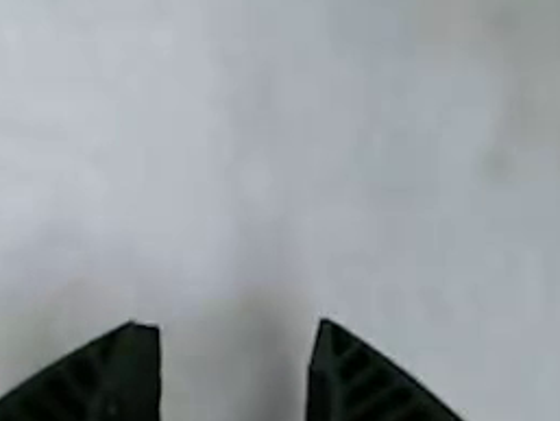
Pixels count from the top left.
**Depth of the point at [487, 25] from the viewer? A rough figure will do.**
130 mm.

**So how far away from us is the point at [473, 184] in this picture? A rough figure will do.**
130 mm.

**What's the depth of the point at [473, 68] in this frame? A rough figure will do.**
131 mm.

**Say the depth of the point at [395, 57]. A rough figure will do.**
132 mm.

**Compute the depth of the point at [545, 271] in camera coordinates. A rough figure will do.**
129 mm.

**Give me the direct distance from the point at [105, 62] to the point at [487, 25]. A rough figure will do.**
51 mm.

